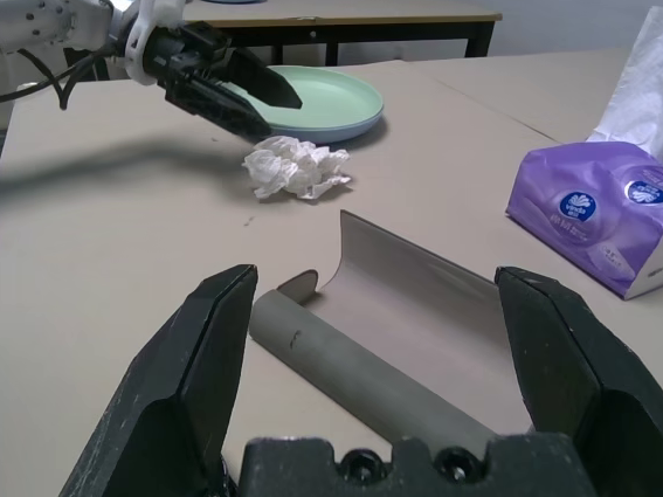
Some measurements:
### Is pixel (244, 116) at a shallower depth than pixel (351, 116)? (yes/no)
yes

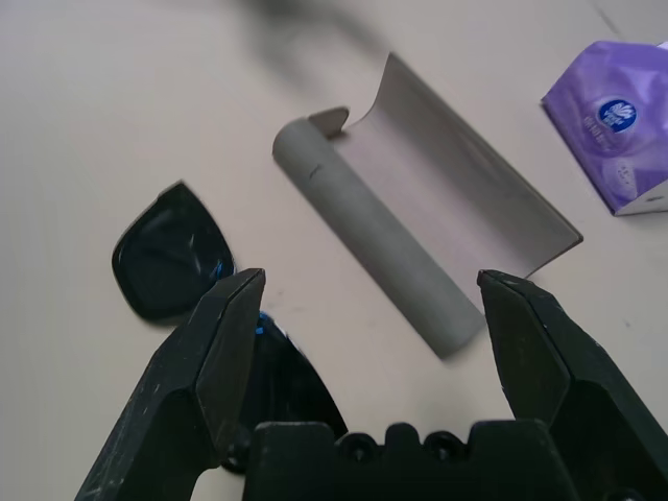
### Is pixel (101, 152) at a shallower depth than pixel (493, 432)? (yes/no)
no

